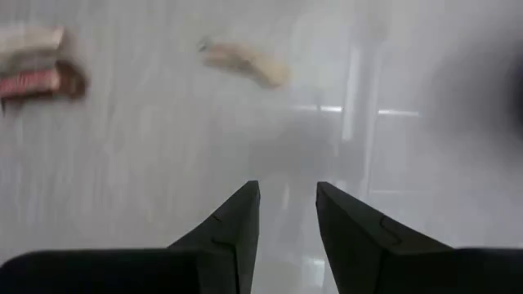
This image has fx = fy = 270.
**Knock the cream twist located at (244, 63) into the maroon bar located at (37, 82): which way does the maroon bar located at (37, 82) go on camera, right or left?
A) right B) left**
B

**Explaining to a person looking back at the camera: is the maroon bar located at (37, 82) on their left or right relative to the cream twist located at (244, 63)?
A) left B) right**
B

